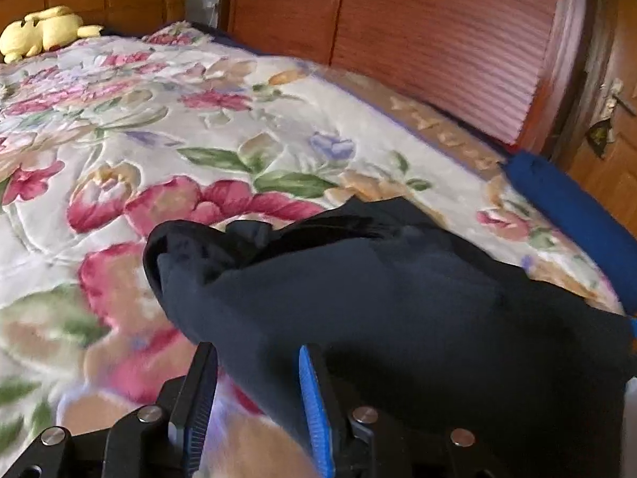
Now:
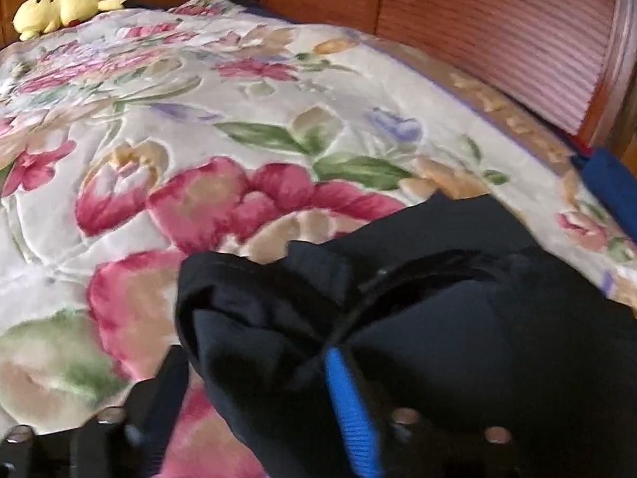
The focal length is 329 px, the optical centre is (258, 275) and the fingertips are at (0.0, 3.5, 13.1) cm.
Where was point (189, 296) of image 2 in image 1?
[152, 244]
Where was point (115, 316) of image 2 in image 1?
[100, 287]
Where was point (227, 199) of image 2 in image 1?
[184, 207]
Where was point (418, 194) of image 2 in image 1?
[338, 200]
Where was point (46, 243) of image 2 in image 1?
[45, 239]
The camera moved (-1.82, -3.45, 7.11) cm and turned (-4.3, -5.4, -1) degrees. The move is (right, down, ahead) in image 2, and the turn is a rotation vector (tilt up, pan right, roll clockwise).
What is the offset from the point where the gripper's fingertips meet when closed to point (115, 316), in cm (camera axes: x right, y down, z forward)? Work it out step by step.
In image 1: (100, 287)
Lens distortion: large, but it mostly cancels out here
Without the rotation = (100, 287) rotated by (4.3, 5.4, 1) degrees = (137, 260)
Parallax in y = 260 - 316 = -56 px
Pixels from centre = 260 - 275 = -15 px
Depth = (focal length × move down - pixels from centre × move ahead) / parallax = (329 × (-3.45) - (-15) × 7.11) / (-56) = (-1135.05 - (-106.65)) / (-56) = -1028.4 / (-56) = 18.4 cm
Right of the camera ≈ -8.6 cm
Down from the camera ≈ 2.5 cm
From the fingertips = (right, down, depth) - fingertips = (-8.6, 2.5, 18.4) - (0.0, 3.5, 13.1) = (-8.6, -1.0, 5.3) cm
Between the fingers? no
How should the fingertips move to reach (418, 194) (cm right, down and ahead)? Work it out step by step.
In image 1: (338, 200)
Lens distortion: too large to triangulate
Estimated depth ≈ 25.8 cm
Right of the camera ≈ 14.0 cm
Down from the camera ≈ -7.1 cm
From the fingertips = (right, down, depth) - fingertips = (14.0, -7.1, 25.8) - (0.0, 3.5, 13.1) = (14.0, -10.6, 12.7) cm
Between the fingers? no
